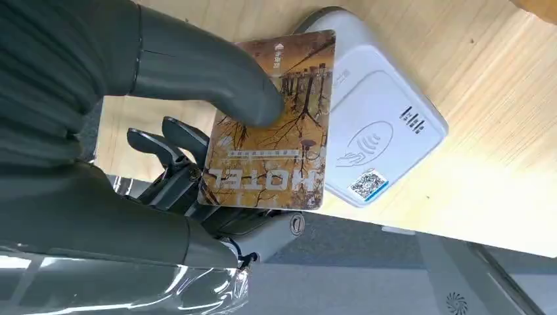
Is point (x=535, y=116) less than 20 inches away from where the picture was taken?

Yes.

Is point (x=470, y=284) less than 30 inches away from where the picture was taken?

No.

Is point (x=479, y=151) less than 5 inches away from where the picture was taken?

No.

Is point (x=376, y=157) less than 3 inches away from where the picture was taken?

No.

Is point (x=232, y=14) less than 10 inches away from where the picture was taken?

Yes.

